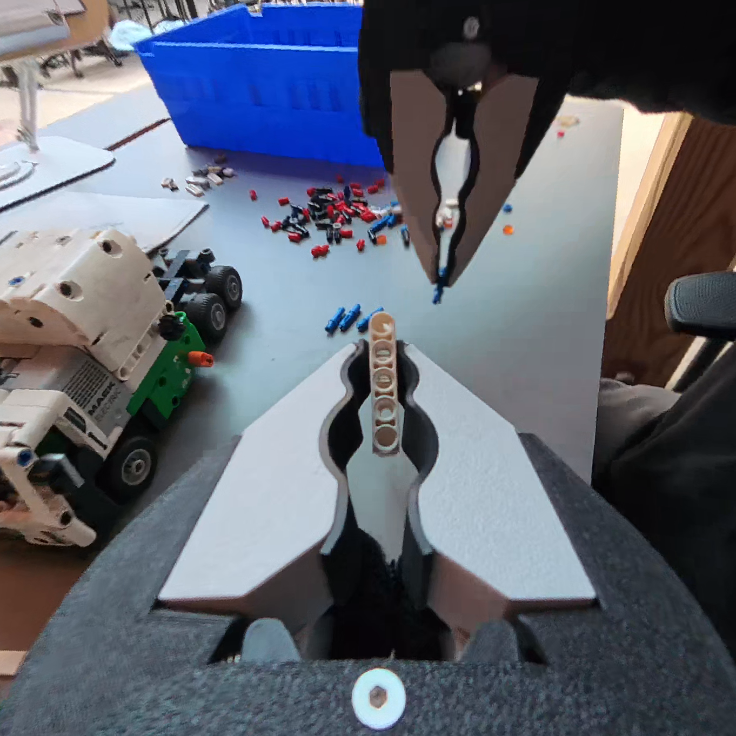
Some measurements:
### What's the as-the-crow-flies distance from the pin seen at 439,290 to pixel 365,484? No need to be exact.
Close to 12 centimetres.

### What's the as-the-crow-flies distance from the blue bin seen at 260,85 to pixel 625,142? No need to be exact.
Close to 245 centimetres.

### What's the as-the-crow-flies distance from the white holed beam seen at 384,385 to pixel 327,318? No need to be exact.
Close to 19 centimetres.

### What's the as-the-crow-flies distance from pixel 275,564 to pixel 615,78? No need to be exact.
Close to 32 centimetres.

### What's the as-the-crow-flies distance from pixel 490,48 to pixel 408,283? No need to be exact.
Close to 16 centimetres.

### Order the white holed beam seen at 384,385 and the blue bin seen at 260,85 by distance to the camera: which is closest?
The white holed beam, I think.

